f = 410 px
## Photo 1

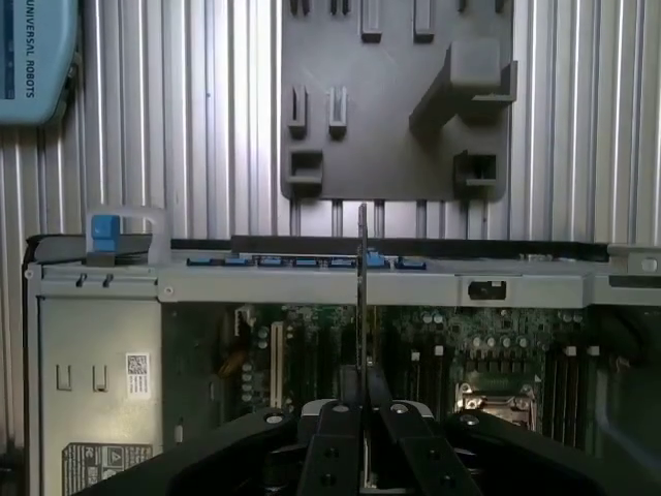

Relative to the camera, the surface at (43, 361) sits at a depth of 218mm.
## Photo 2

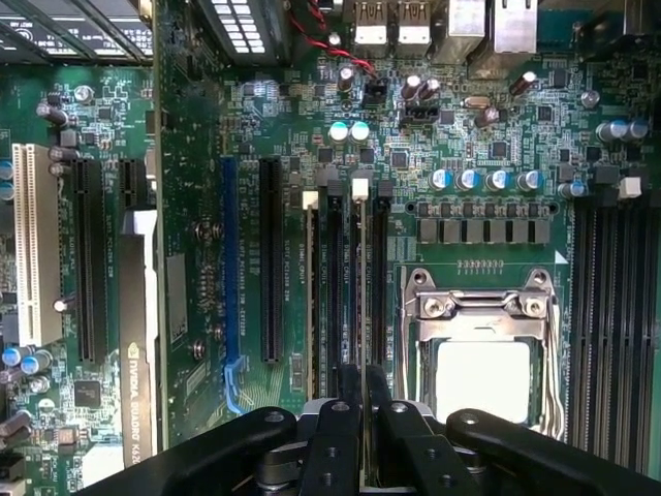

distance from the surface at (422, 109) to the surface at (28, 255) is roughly 179mm
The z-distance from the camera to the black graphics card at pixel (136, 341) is 117mm.
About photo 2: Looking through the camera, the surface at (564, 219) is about 187mm away.
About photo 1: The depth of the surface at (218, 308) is 323mm.
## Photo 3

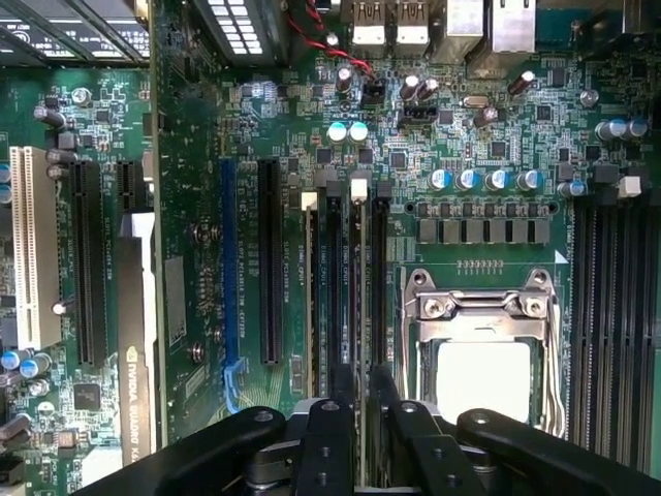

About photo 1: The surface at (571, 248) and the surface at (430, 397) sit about 183mm from each other.
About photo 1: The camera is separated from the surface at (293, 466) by 97mm.
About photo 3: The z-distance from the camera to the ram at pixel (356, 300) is 183mm.
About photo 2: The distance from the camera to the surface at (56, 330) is 179mm.
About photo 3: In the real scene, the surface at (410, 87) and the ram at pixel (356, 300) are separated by 95mm, point to point.
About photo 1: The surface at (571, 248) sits 359mm from the camera.
